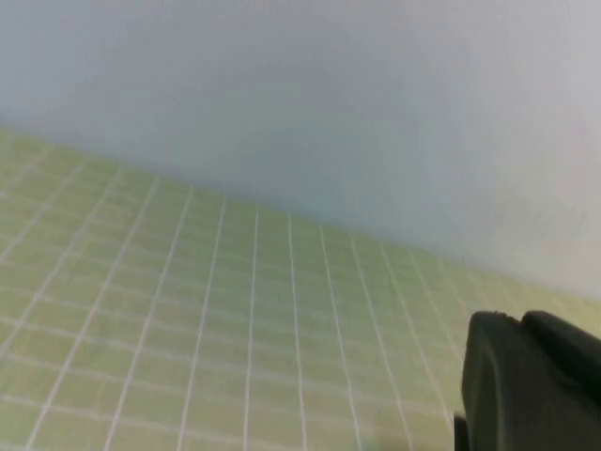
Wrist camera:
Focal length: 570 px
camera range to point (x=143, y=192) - 0.719 m
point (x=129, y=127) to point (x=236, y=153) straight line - 0.138 m
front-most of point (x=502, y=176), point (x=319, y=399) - point (x=319, y=399)
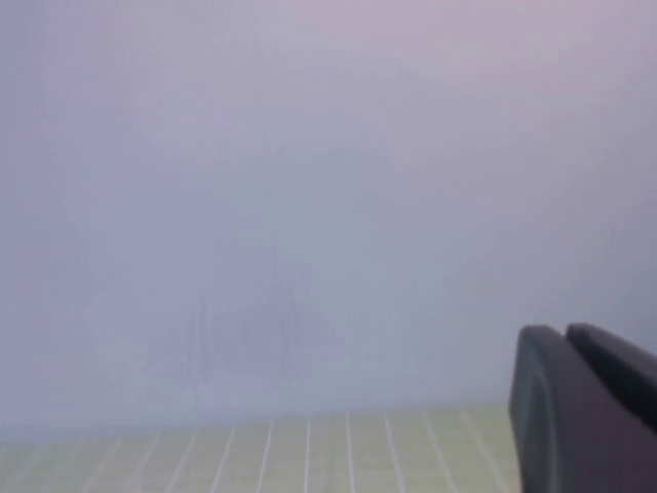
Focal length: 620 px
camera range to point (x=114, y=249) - 0.715 m
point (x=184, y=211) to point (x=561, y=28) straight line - 0.441 m
